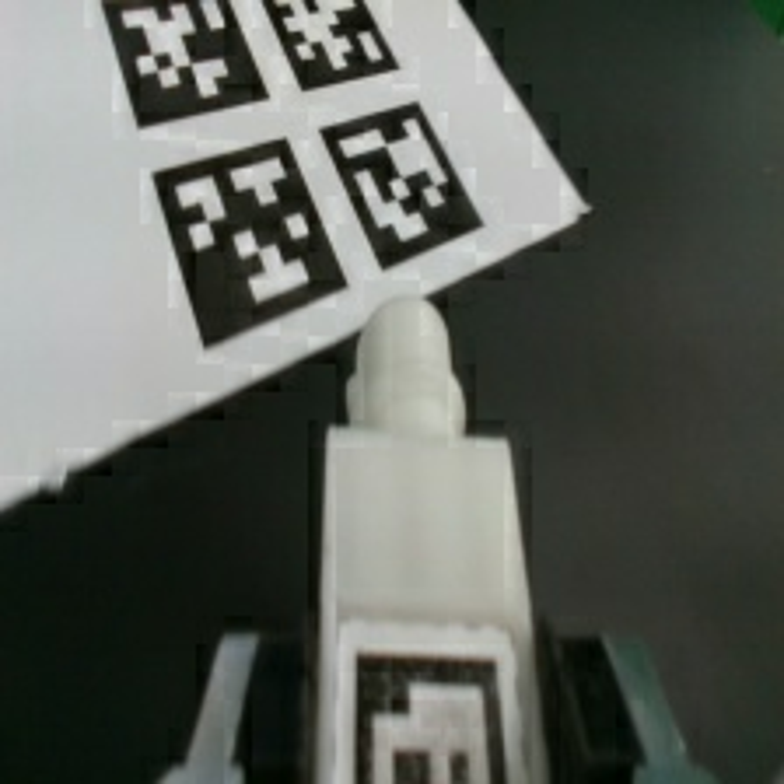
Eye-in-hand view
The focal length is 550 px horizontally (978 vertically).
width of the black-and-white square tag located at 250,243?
Approx. 45 mm
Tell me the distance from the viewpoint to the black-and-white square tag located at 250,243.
Approx. 177 mm
